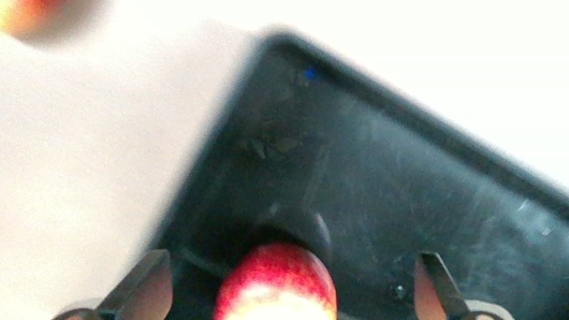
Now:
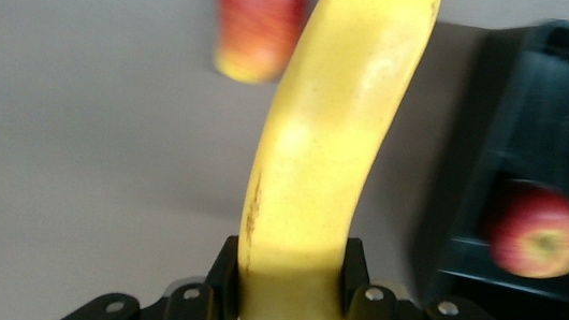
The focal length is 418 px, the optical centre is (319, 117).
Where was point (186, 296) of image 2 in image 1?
on the gripper
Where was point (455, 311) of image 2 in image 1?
on the gripper
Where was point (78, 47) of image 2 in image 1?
out of view
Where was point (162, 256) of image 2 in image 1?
out of view
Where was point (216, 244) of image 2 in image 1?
out of view
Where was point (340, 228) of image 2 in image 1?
moved
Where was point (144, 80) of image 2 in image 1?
out of view
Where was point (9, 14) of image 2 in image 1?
out of view
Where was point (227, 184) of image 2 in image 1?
out of view
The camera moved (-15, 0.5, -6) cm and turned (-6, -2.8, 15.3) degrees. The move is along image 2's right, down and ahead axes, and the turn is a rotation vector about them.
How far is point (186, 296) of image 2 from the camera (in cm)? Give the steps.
Match in image 1: it moves with the camera, so can't triangulate
Estimated depth ~ 11.5 cm
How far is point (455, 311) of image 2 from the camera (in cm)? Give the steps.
Match in image 1: it moves with the camera, so can't triangulate
Estimated depth ~ 10.6 cm
